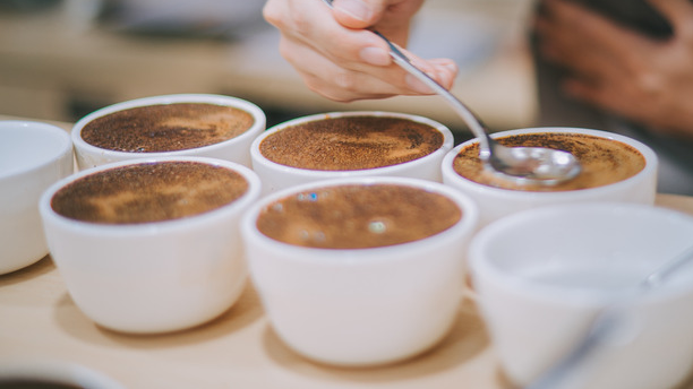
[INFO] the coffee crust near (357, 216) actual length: 88 millimetres.
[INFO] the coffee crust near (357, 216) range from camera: 548 millimetres.
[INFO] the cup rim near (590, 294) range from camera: 471 millimetres.
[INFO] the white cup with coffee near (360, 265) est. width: 89 millimetres.
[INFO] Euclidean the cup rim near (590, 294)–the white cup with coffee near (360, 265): 92 millimetres.
